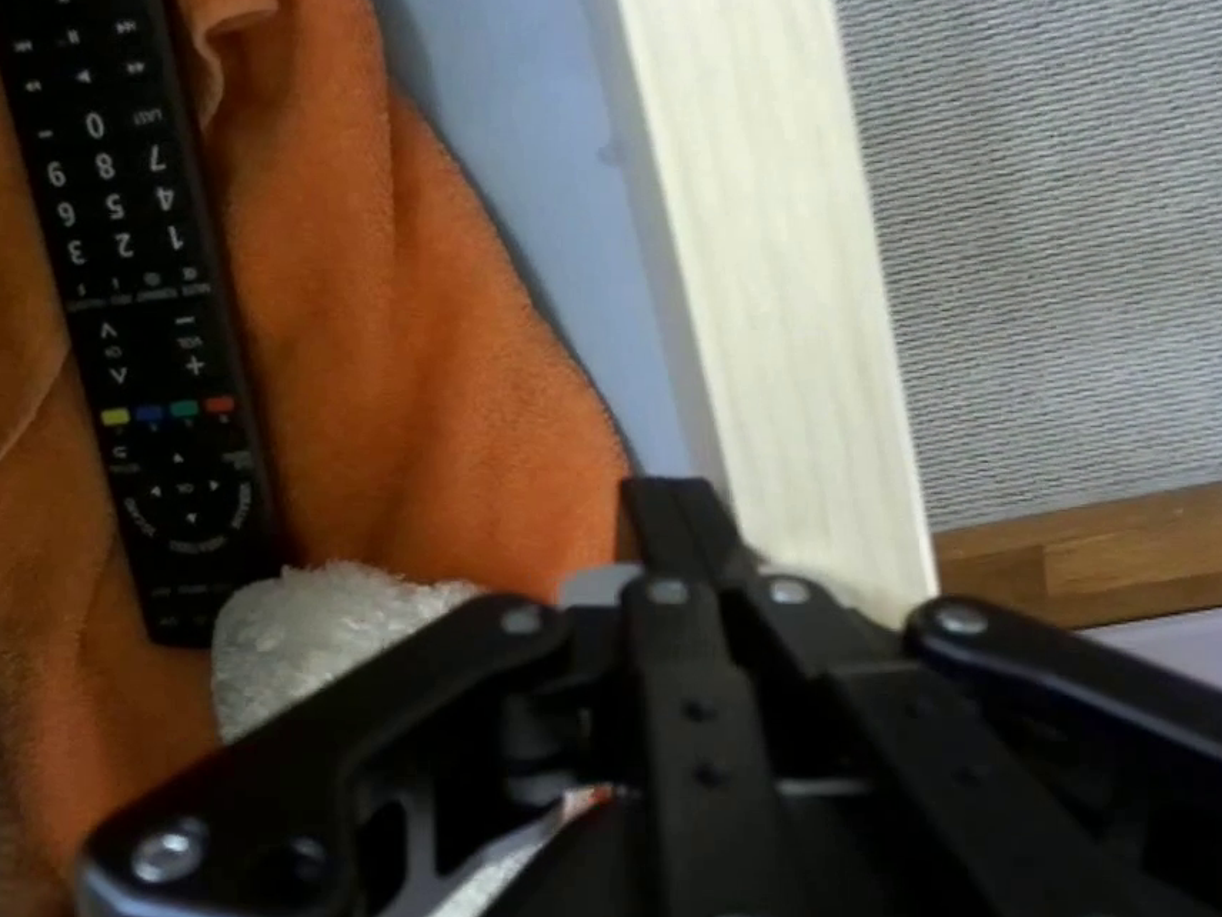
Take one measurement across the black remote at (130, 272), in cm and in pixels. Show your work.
True span ≈ 4.9 cm
Opposite edges: (57, 292), (222, 249)
Apparent span = √((222 - 57)² + (292 - 249)²) = 171 px
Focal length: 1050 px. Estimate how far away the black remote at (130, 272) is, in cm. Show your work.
Depth = focal length · true span / apparent span = 1050 · 4.9 / 171 = 30.1 cm
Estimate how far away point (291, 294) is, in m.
0.296
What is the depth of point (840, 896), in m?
0.083
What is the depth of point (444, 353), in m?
0.304
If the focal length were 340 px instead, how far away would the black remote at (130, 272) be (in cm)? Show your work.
Depth = focal length · true span / apparent span = 340 · 4.9 / 171 = 9.7 cm
